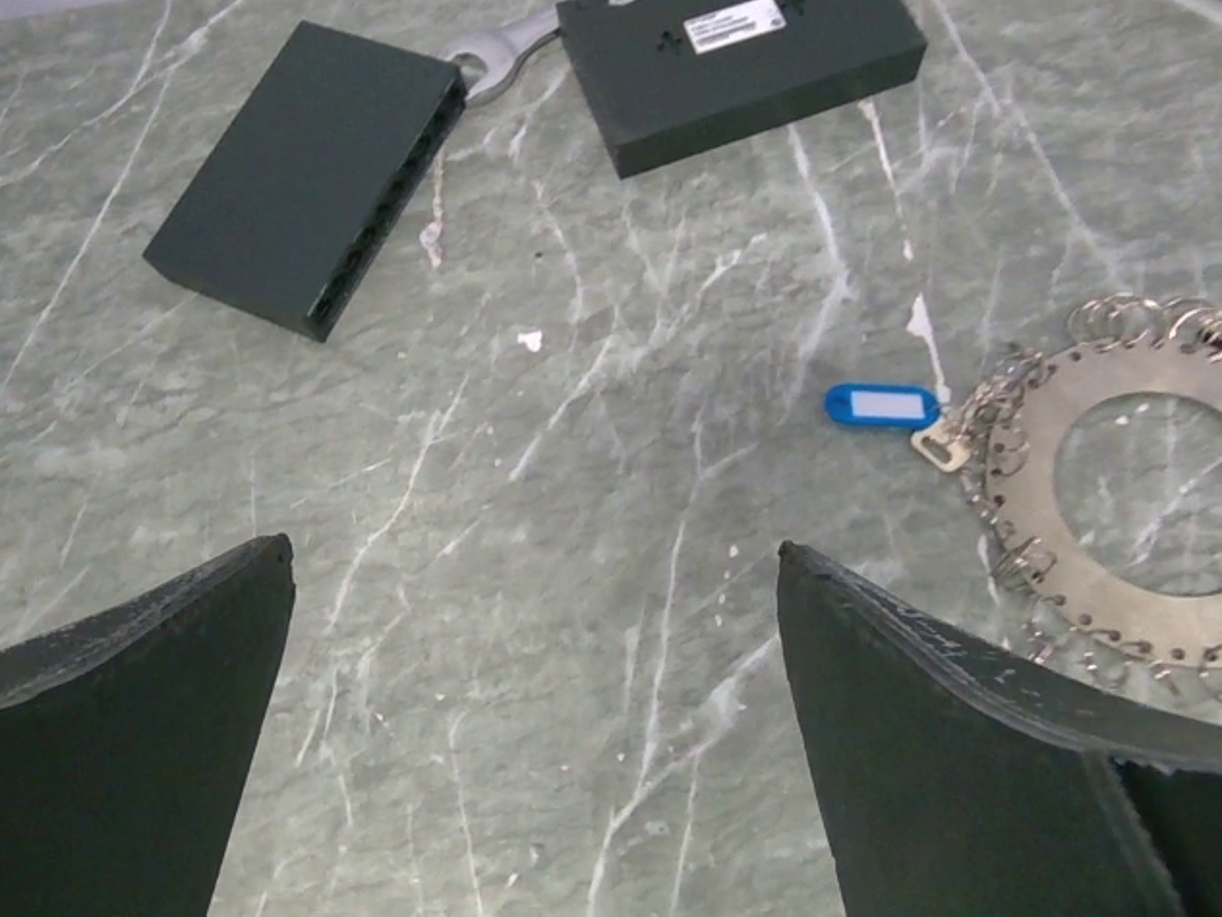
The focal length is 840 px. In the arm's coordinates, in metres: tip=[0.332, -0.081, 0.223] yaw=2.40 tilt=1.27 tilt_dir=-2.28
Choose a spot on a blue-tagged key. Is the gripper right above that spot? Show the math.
Blue-tagged key: pixel (861, 405)
Spot straight below the gripper: (600, 690)
Offset right in the image ~ 0.114 m
Offset up in the image ~ 0.117 m
Image right, in the arm's axes = (cos(yaw), sin(yaw)) = (cos(2.40), sin(2.40)) = (-0.737, 0.675)
Image up, in the arm's axes = (-sin(yaw), cos(yaw)) = (-0.675, -0.737)
Move = offset right * image right + offset up * image up = 0.114 * (-0.737, 0.675) + 0.117 * (-0.675, -0.737) = (-0.163, -0.009) m
New position = tip + move = (0.332, -0.081) + (-0.163, -0.009) = (0.169, -0.090) m
Length of the move = sqrt((-0.163)**2 + (-0.009)**2) = 0.163 m
Lined up (within 0.02 m)? 0.163 >= 0.02, so no
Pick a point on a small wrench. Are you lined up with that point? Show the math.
Small wrench: pixel (503, 45)
Spot straight below the gripper: (600, 690)
Offset right in the image ~ -0.050 m
Offset up in the image ~ 0.338 m
Image right, in the arm's axes = (cos(yaw), sin(yaw)) = (cos(2.40), sin(2.40)) = (-0.737, 0.675)
Image up, in the arm's axes = (-sin(yaw), cos(yaw)) = (-0.675, -0.737)
Move = offset right * image right + offset up * image up = -0.050 * (-0.737, 0.675) + 0.338 * (-0.675, -0.737) = (-0.191, -0.283) m
New position = tip + move = (0.332, -0.081) + (-0.191, -0.283) = (0.141, -0.364) m
Length of the move = sqrt((-0.191)**2 + (-0.283)**2) = 0.341 m
Lined up (within 0.02 m)? 0.341 >= 0.02, so no
